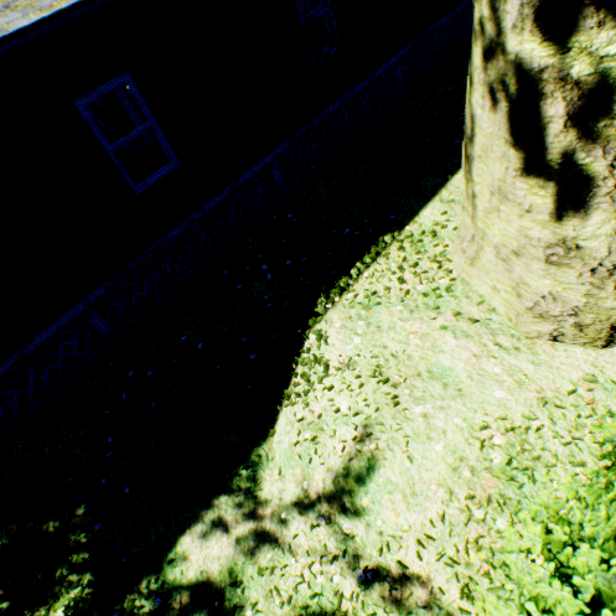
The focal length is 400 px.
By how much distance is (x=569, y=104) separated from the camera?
3.33 m

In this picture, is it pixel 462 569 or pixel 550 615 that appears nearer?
pixel 550 615

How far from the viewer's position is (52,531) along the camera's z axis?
506 centimetres

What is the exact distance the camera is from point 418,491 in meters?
3.70

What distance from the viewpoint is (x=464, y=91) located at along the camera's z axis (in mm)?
10555

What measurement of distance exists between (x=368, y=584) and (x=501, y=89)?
4.70 metres

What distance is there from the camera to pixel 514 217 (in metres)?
4.11

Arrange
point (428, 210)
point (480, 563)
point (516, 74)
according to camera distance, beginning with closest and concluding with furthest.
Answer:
point (480, 563) → point (516, 74) → point (428, 210)

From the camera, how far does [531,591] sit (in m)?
1.96

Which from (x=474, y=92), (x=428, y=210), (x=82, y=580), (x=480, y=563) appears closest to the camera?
(x=480, y=563)

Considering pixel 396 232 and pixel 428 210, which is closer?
pixel 396 232

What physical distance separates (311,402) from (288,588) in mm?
1900

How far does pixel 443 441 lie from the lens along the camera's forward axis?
12.5 ft

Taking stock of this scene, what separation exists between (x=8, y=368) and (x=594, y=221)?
8136mm

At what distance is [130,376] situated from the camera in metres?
6.69

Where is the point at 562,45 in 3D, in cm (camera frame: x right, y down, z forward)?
(194, -199, 317)

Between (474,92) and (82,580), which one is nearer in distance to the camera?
(474,92)

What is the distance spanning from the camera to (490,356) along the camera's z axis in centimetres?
433

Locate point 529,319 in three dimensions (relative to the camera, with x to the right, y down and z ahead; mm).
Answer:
(2368, 133, 4265)

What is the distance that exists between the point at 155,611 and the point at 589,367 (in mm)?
5070

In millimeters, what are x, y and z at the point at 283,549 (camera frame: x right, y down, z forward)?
(-260, 2527, 3991)

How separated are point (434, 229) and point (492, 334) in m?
2.24

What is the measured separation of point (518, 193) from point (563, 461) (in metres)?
2.51
